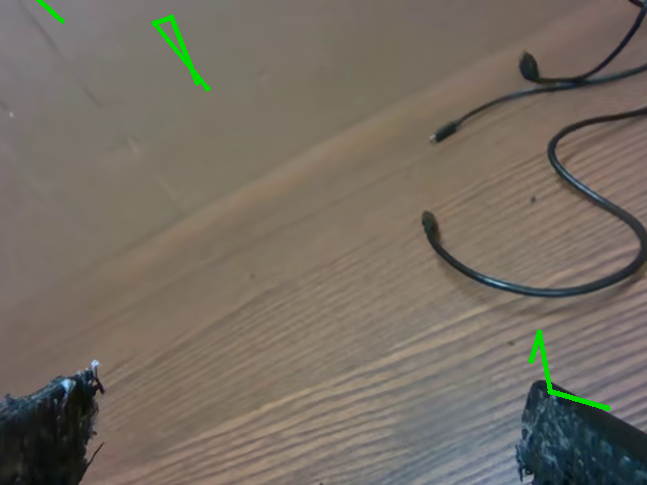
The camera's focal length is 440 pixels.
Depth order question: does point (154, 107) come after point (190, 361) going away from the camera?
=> yes
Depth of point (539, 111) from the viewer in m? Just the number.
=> 0.415
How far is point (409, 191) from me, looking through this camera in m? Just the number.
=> 0.409
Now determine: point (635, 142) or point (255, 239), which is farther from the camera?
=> point (255, 239)
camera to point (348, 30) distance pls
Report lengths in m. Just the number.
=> 0.532
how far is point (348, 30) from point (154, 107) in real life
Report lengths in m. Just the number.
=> 0.260
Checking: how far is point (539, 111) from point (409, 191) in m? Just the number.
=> 0.147
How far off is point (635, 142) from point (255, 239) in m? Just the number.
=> 0.347
